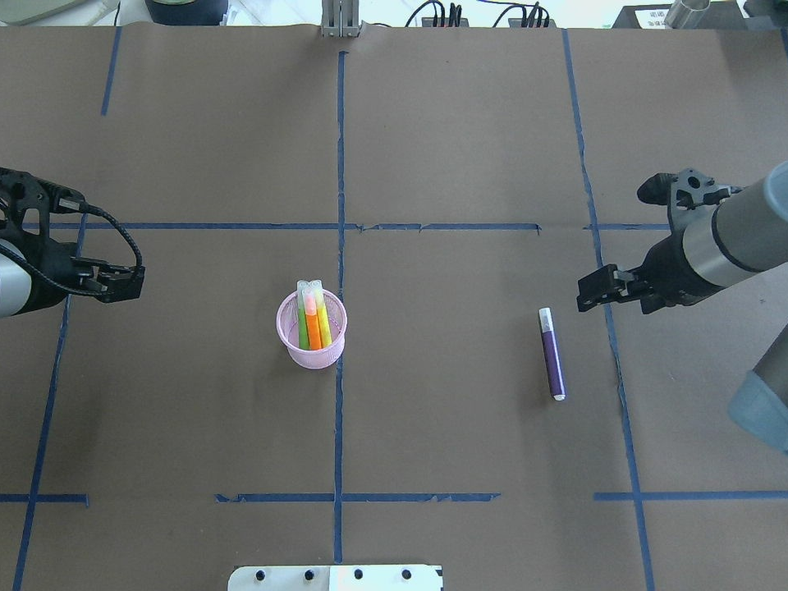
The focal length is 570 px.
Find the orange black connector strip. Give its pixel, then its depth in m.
(435, 21), 1.133 m
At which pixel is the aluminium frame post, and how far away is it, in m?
(338, 18), 0.992 m
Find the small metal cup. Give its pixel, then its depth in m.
(683, 14), 1.073 m
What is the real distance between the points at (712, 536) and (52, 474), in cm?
86.9
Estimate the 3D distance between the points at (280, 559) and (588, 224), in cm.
66.6
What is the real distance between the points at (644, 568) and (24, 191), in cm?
82.9
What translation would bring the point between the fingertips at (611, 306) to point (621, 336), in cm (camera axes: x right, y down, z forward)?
5.5, 4.6, 9.1
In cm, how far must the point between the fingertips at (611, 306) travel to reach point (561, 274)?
13.7
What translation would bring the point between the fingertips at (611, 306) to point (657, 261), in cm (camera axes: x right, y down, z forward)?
-1.1, -5.1, -13.3
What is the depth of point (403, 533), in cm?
74.2
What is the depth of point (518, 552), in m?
0.736
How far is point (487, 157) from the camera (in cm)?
94.5
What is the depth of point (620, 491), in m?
0.762
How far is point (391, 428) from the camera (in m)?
0.791
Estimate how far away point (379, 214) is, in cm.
90.6
